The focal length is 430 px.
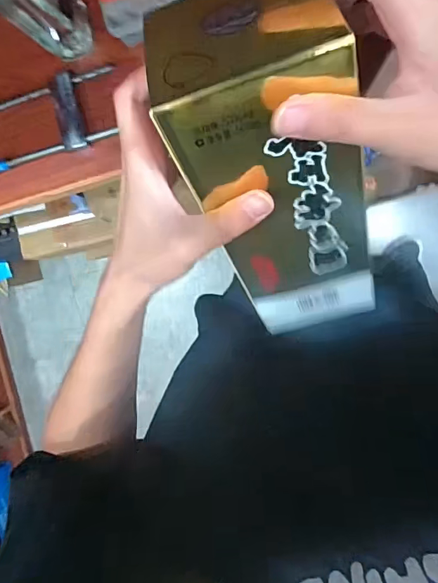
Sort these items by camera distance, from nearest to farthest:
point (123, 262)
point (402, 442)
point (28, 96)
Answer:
point (123, 262)
point (402, 442)
point (28, 96)

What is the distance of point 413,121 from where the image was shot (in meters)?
0.184

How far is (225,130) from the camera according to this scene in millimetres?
193

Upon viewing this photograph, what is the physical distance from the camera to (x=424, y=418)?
0.357 metres

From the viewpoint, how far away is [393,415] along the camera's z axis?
1.210 ft

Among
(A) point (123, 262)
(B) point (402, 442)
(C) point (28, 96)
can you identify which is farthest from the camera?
(C) point (28, 96)

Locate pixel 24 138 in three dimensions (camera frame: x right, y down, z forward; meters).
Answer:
(-0.274, -0.217, 0.591)

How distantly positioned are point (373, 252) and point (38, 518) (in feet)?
1.077

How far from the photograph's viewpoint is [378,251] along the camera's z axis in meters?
0.373

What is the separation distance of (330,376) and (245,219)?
212 mm

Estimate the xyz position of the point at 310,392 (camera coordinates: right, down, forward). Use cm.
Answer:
(8.1, 8.7, 39.2)

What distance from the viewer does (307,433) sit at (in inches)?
15.23

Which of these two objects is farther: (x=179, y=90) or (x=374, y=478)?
(x=374, y=478)

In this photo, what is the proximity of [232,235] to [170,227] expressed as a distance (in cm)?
4.1

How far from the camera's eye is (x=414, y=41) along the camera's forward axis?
0.171 metres

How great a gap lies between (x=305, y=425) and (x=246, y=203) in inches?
9.35

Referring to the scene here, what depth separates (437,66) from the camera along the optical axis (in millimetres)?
173

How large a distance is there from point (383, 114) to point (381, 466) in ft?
0.951

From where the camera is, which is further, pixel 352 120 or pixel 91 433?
pixel 91 433

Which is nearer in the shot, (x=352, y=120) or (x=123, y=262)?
(x=352, y=120)

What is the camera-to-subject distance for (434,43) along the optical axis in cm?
16.9

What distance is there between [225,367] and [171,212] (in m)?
0.194

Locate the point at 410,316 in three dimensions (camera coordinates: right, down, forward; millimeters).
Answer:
(159, 19, 366)
